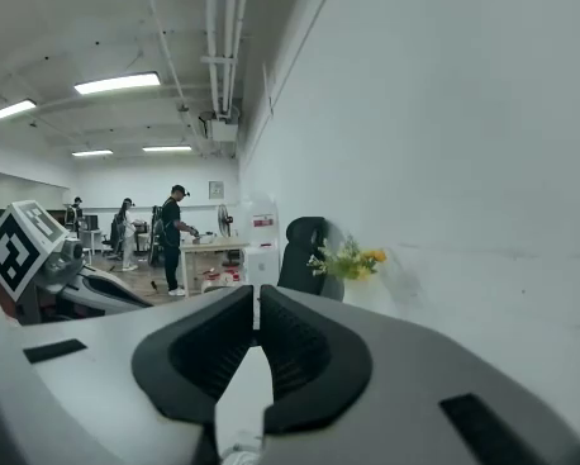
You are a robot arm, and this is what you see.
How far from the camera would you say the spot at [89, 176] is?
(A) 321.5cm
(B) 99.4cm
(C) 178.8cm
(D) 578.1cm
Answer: A
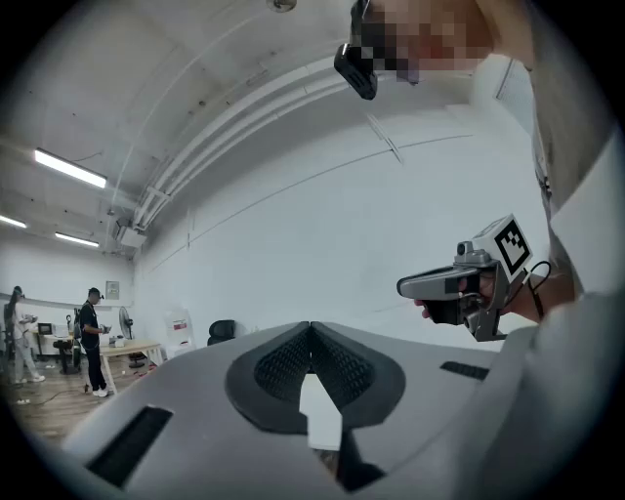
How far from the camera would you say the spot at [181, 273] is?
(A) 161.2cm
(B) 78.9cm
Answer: A
